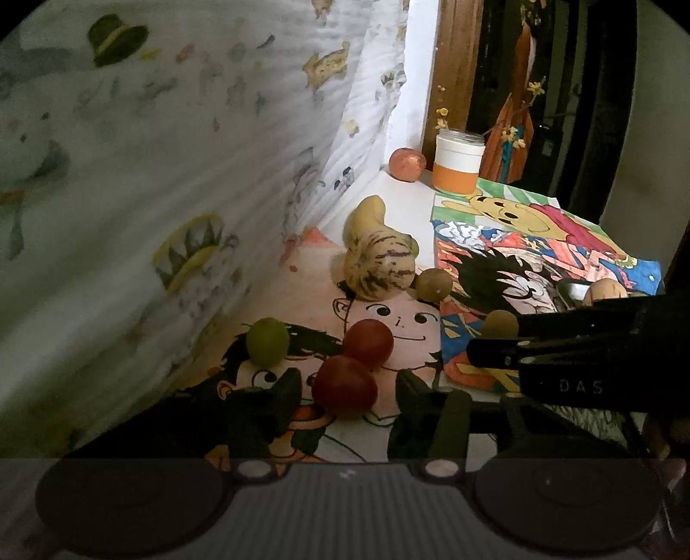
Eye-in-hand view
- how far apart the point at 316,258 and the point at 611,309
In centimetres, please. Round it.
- About 23 centimetres
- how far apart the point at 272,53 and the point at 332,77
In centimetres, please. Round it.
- About 8 centimetres
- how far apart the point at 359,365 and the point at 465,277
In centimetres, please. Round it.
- About 18 centimetres
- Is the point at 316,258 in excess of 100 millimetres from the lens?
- Yep
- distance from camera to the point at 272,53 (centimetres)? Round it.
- About 10 centimetres
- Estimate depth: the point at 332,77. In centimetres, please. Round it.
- About 17 centimetres
